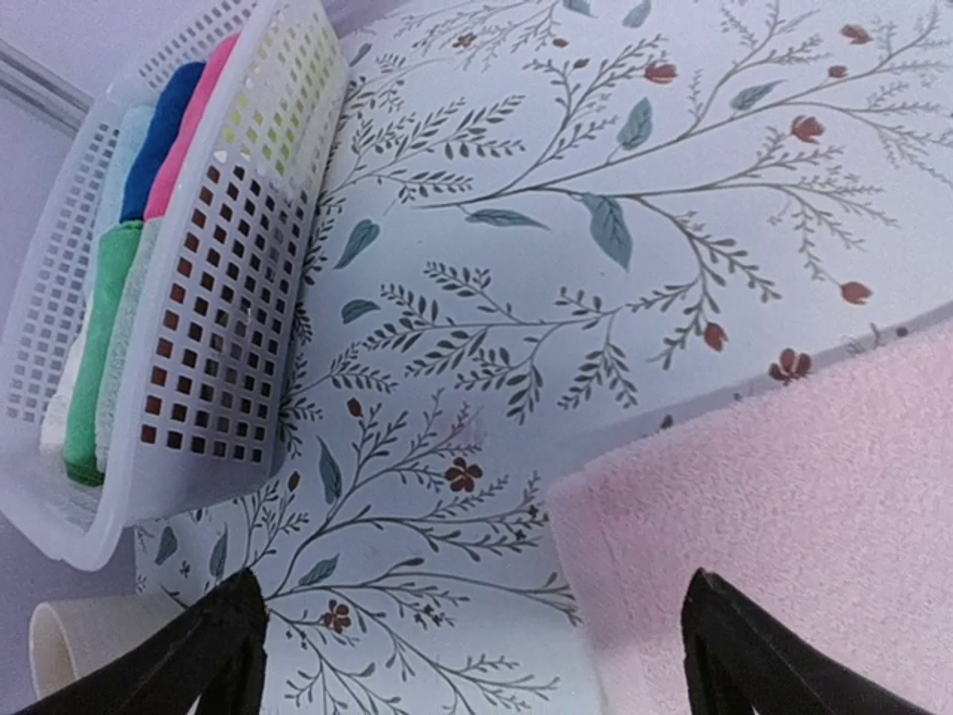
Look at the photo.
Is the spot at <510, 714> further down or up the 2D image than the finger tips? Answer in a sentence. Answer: In the 2D image, the spot at <510, 714> appears further down.
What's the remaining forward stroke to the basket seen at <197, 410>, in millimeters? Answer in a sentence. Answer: Along where the gripper points, the separation between its tips and the basket seen at <197, 410> is 87 millimeters.
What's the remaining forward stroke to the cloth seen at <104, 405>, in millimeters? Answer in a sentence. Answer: Along where the gripper points, the separation between its tips and the cloth seen at <104, 405> is 107 millimeters.
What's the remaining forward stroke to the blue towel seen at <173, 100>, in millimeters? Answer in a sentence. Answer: Along where the gripper points, the separation between its tips and the blue towel seen at <173, 100> is 268 millimeters.
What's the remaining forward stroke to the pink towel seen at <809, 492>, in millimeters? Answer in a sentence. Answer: Along where the gripper points, the separation between its tips and the pink towel seen at <809, 492> is 42 millimeters.
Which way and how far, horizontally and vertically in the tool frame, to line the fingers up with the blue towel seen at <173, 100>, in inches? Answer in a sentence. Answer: The in-plane displacement from the gripper axis to the blue towel seen at <173, 100> amounts to 8.3 inches left and 4.8 inches up.
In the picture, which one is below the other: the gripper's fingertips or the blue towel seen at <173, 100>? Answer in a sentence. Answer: In the picture, the gripper's fingertips are below the blue towel seen at <173, 100>.
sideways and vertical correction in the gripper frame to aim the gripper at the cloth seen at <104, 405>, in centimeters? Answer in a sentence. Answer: In the tool frame, pointing the fingers straight at the cloth seen at <104, 405> calls for a shift of 17.9 centimeters left and 2.4 centimeters down.
